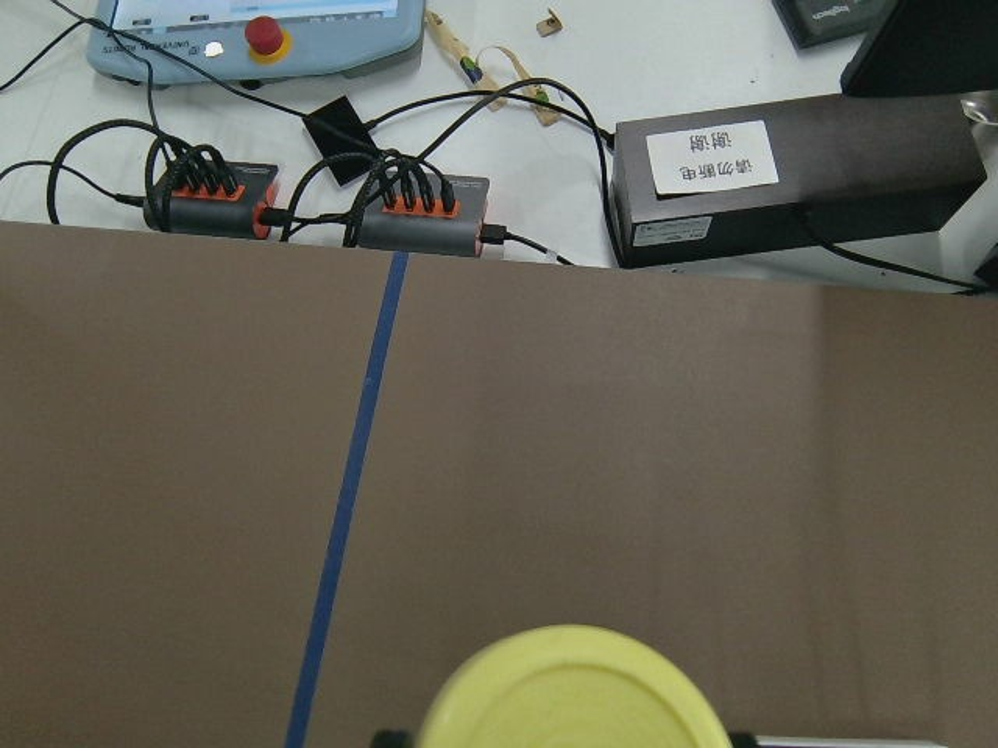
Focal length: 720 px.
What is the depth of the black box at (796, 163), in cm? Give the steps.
Real span: about 9.9 cm
Endpoints: (789, 102), (807, 246)
Span in pixels = sqrt((807 - 789)^2 + (246 - 102)^2) = 145 px
Distance = focal length * real span / span in pixels = 720 * 9.9 / 145 = 49.2 cm
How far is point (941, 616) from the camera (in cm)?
35.0
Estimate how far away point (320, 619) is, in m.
0.382
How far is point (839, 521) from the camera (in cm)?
36.9
